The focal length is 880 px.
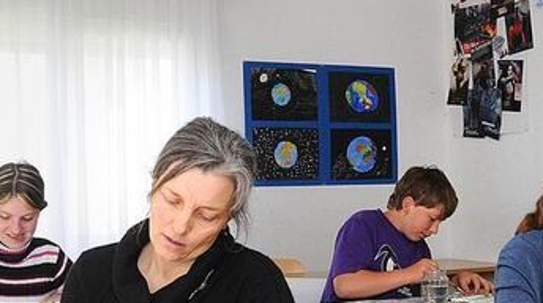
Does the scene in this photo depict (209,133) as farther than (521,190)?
No

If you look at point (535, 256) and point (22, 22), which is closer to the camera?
point (535, 256)

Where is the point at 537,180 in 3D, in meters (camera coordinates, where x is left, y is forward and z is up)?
(-1.41, 4.90, -0.16)

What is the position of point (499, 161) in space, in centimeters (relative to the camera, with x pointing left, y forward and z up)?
(-127, 513, -6)

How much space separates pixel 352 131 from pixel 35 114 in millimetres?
1883

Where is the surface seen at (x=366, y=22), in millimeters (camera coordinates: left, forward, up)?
(-558, 5300, 760)

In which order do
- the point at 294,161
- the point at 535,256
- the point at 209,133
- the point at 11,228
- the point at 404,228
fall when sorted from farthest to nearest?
1. the point at 294,161
2. the point at 404,228
3. the point at 11,228
4. the point at 535,256
5. the point at 209,133

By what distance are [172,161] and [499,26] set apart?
386 cm

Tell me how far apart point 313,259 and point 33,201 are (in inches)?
98.3

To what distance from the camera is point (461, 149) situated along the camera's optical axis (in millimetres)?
5404

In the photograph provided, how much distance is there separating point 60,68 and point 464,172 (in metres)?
2.50

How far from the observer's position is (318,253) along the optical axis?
16.6ft

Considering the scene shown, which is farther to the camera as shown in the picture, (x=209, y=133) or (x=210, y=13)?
(x=210, y=13)

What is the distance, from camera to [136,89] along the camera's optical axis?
4.48 m

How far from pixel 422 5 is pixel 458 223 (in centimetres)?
134

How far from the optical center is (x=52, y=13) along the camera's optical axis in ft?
14.0

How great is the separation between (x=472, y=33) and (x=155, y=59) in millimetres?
1940

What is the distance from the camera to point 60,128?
14.0 ft

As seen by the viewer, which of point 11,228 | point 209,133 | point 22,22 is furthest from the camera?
point 22,22

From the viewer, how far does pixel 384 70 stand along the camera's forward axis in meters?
5.33

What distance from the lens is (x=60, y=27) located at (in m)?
4.29

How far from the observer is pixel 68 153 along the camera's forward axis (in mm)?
4285

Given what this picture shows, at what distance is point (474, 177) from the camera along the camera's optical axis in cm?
531
